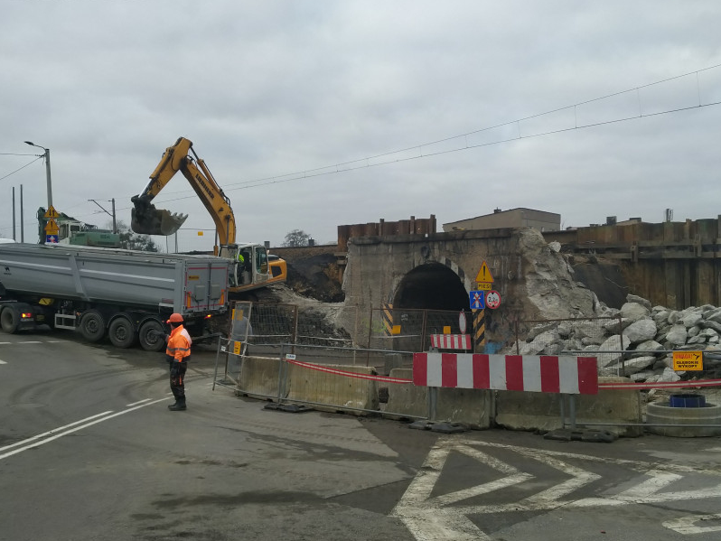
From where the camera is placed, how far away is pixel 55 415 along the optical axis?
12.1 metres

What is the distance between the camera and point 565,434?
9.74 meters

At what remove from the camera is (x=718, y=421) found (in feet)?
32.6

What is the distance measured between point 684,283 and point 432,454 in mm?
17048

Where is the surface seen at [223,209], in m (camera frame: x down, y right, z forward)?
(-2.39, -5.32, 27.30)

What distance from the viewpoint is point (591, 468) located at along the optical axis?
26.2ft

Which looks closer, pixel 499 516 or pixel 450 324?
pixel 499 516

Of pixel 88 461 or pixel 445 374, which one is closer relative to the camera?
pixel 88 461

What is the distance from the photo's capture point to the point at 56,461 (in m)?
8.64

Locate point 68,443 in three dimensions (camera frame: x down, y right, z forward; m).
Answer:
(2.40, -4.03, 9.72)

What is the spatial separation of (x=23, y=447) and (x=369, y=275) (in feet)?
61.1

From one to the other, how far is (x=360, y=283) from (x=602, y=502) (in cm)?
2131

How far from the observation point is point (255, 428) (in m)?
10.9

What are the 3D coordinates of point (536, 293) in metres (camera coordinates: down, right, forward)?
(0.76, 5.87, 22.96)

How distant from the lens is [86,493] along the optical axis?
703 centimetres

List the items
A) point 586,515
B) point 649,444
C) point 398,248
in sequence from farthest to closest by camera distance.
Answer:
1. point 398,248
2. point 649,444
3. point 586,515

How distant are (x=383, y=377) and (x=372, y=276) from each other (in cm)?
1471

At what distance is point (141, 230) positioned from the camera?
958 inches

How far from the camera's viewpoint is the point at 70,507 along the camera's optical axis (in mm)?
6539

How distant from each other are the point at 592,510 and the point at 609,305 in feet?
61.9

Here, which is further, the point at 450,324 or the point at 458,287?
the point at 458,287

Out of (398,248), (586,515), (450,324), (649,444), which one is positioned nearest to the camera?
(586,515)

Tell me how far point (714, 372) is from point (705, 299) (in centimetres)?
939
